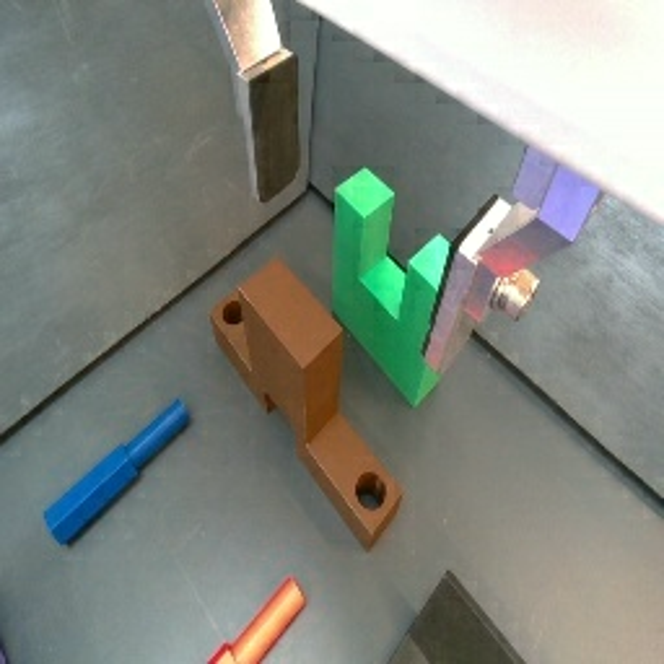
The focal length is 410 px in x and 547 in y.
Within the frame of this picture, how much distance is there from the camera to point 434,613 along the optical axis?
23.3 centimetres

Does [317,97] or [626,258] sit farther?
[317,97]

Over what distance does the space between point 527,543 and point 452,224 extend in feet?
0.66

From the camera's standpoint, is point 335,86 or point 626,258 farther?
point 335,86

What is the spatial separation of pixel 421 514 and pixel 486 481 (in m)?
0.05

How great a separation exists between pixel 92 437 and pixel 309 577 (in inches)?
7.19

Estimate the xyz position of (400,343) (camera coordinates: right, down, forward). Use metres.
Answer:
(0.056, 0.005, 0.299)

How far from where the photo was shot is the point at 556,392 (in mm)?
313

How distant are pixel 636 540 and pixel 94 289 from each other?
1.392ft

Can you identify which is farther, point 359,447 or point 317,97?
point 317,97

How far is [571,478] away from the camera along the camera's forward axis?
0.30 metres

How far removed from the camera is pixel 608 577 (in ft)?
0.87

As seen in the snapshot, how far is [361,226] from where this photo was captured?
0.28 meters

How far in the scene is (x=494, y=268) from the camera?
10.5 centimetres

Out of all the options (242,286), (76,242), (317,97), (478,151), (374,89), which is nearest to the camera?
(242,286)

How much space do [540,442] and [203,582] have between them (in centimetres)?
25.5

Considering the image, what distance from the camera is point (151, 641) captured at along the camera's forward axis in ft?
0.80

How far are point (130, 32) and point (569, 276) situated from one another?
381mm

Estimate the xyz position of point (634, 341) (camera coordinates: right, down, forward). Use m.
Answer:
(0.223, 0.003, 0.290)

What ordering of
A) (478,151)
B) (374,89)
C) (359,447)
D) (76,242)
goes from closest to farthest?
1. (359,447)
2. (76,242)
3. (478,151)
4. (374,89)

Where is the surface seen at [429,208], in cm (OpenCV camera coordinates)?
(9.5, -8.6, 36.8)

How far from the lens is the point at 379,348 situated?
1.071 feet

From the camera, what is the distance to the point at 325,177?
0.43 metres
